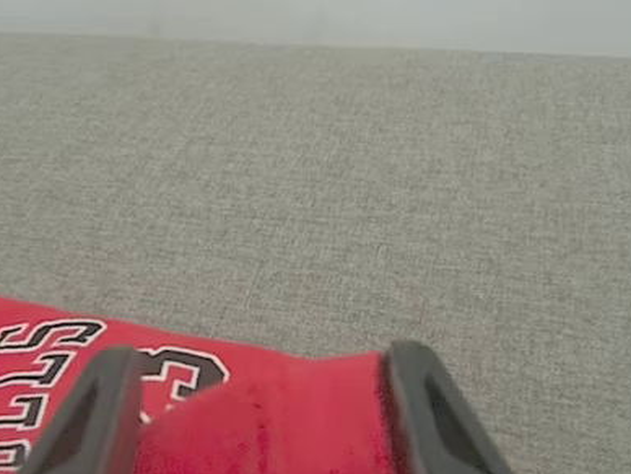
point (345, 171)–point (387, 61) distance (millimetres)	93
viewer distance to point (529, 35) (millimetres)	462
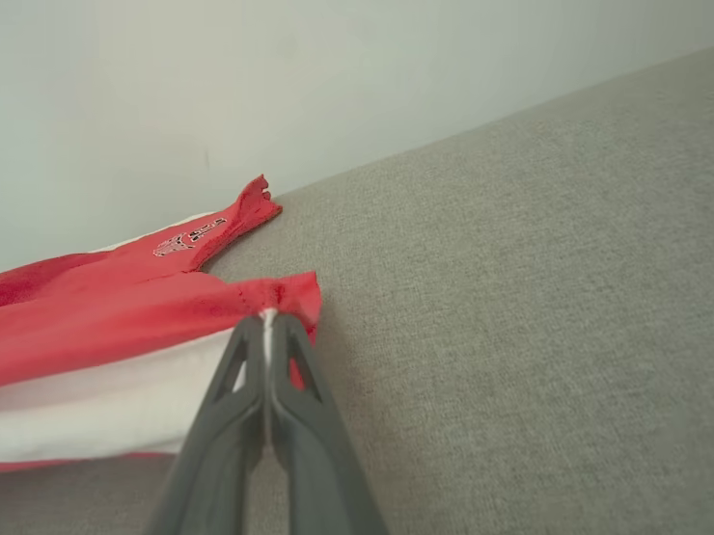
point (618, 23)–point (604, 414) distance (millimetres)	420
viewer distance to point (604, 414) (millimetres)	154
